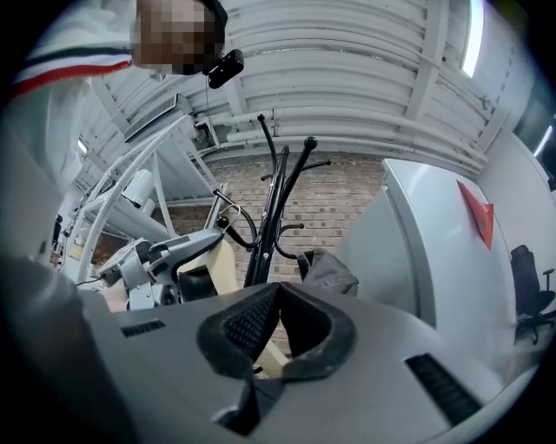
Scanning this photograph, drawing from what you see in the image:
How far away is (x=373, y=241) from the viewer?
0.313 metres

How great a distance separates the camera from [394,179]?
0.213m

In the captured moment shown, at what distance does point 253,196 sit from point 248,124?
82.6 centimetres

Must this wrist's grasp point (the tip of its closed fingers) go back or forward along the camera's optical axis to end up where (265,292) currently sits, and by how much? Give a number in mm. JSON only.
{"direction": "back", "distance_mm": 20}

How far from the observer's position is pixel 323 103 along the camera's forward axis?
1069 millimetres

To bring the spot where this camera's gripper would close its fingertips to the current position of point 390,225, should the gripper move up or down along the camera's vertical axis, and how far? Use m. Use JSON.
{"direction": "up", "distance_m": 0.041}

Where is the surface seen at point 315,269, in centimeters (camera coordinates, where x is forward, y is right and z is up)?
(22.1, 6.5, -8.7)

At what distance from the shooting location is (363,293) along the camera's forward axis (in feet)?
1.039

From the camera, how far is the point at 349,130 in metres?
0.979

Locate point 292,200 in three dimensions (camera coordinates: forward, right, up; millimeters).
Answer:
(985, 98, 151)

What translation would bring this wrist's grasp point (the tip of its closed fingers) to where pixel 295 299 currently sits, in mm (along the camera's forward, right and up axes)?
(-22, 19, -3)

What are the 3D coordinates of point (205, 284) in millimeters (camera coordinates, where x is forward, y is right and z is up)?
(174, -112, -97)

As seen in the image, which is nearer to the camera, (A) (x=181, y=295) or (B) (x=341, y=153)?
(A) (x=181, y=295)

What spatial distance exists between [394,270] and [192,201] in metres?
1.333

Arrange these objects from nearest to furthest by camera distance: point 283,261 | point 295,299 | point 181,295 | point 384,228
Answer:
1. point 295,299
2. point 181,295
3. point 384,228
4. point 283,261

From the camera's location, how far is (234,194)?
3.596 ft

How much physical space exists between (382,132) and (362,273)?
1379 millimetres

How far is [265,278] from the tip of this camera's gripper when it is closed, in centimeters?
18.4

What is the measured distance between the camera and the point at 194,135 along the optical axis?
115.8 cm

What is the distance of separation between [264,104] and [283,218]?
50.27 inches

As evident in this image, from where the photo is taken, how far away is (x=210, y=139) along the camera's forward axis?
1319 mm

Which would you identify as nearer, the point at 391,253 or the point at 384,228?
the point at 391,253

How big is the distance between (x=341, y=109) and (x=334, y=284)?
4.305 feet

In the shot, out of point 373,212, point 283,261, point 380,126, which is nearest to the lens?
point 373,212

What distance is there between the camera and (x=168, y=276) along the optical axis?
0.141 metres

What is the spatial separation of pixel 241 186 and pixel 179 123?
2.275 ft

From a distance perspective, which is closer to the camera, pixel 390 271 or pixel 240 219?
pixel 390 271
